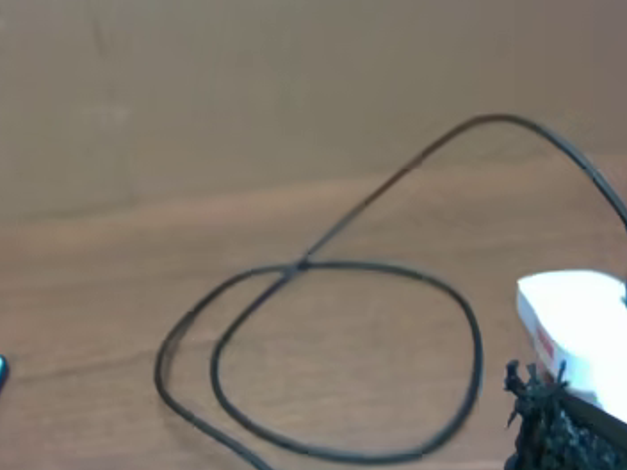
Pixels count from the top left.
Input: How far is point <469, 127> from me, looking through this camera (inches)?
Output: The camera is 24.4 inches from point <469, 127>.
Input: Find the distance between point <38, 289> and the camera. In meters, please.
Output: It's 0.497 meters away.
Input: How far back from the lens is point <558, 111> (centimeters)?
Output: I'd say 61.7 centimeters.
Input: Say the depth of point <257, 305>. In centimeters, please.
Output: The camera is 44.5 centimeters from point <257, 305>.
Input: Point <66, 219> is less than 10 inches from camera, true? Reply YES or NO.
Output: NO
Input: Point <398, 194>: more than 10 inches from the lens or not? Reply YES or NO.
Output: YES
